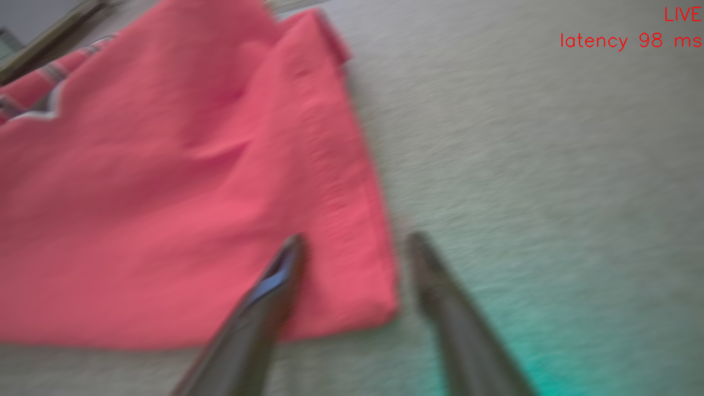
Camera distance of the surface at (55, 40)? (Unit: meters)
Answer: Estimated at 1.87 meters.
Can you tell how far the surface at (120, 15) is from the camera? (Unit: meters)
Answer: It's about 1.90 meters away.
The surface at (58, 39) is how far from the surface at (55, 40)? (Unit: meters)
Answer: About 0.03 meters, straight-line.
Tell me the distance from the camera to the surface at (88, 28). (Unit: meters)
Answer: Close to 1.92 meters.
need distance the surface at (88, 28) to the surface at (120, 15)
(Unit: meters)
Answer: It comes to 0.29 meters.
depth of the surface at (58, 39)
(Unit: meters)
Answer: Estimated at 1.89 meters.
